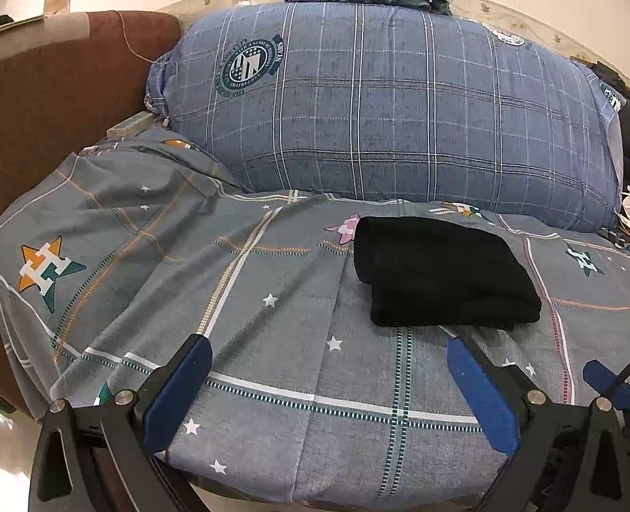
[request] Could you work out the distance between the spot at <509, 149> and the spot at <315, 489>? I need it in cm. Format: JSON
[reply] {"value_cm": 66.0}
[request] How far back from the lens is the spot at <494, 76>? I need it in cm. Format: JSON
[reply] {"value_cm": 42.1}
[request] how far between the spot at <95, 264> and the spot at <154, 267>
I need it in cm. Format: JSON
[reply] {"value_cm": 9.7}
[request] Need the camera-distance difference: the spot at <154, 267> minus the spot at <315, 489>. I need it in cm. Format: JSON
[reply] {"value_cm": 18.6}
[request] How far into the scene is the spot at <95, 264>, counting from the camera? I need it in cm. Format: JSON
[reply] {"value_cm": 27.8}
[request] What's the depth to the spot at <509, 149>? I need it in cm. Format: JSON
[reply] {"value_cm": 46.3}
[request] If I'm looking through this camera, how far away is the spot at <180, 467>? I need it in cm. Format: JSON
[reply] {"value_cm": 18.5}
